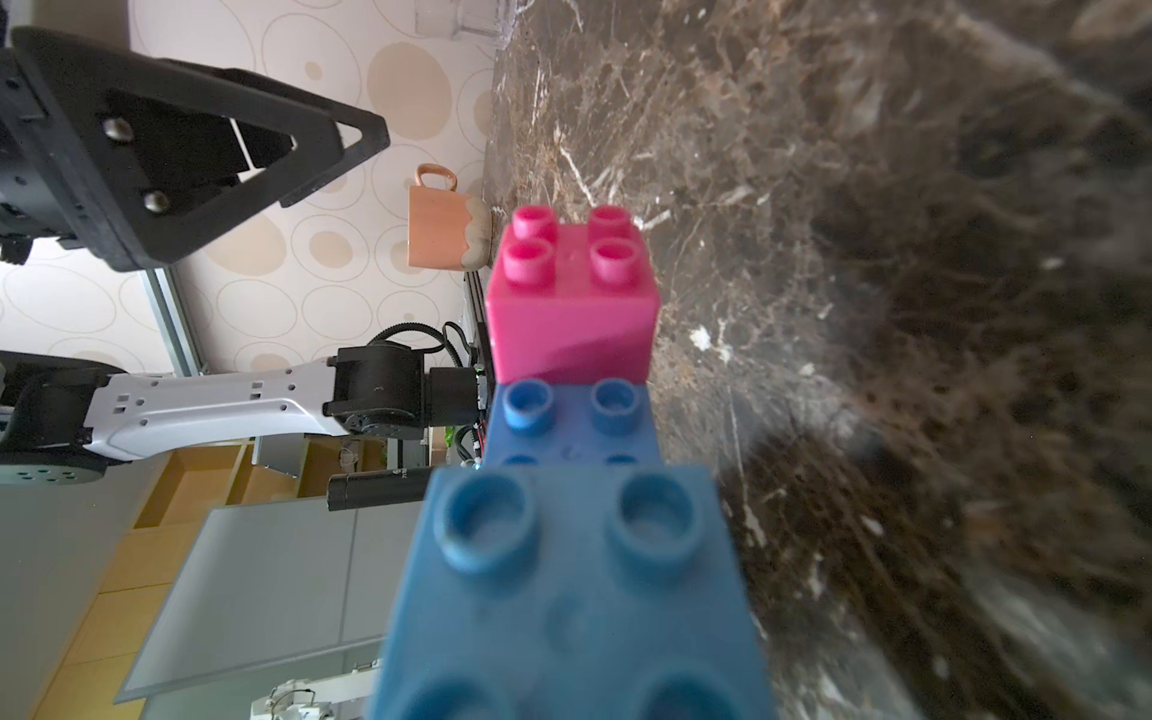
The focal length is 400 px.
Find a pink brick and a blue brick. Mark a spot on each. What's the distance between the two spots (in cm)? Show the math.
Pink brick: pixel (573, 296), depth ≈ 7.2 cm
Blue brick: pixel (549, 423), depth ≈ 7.1 cm
Offset across the image ≈ 2.2 cm
Depth offset = 7.2 - 7.1 = 0.1 cm
Total distance = sqrt(offset across the image^2 + depth offset^2) = sqrt(2.2^2 + 0.1^2) = 2.2 cm
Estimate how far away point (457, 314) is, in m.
0.76
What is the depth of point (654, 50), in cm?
16.7
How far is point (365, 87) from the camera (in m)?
0.52
